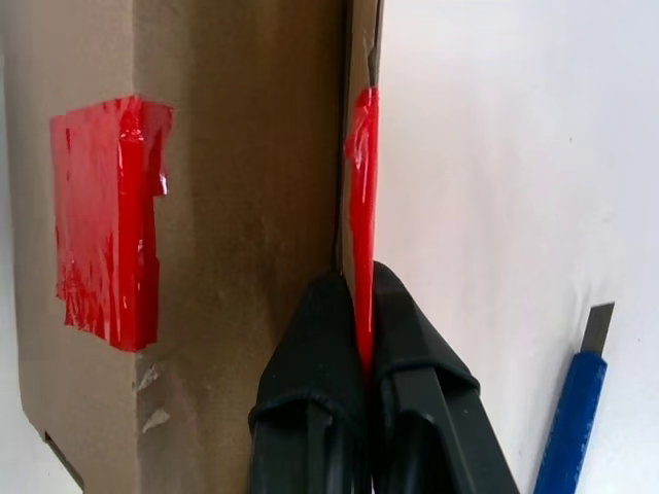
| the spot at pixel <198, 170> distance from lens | 85 millimetres |
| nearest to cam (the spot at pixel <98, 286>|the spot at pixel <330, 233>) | the spot at pixel <98, 286> |
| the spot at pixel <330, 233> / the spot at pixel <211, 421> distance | 54 millimetres |
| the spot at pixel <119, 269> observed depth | 78 millimetres |
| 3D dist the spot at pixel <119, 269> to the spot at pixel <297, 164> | 49 millimetres |
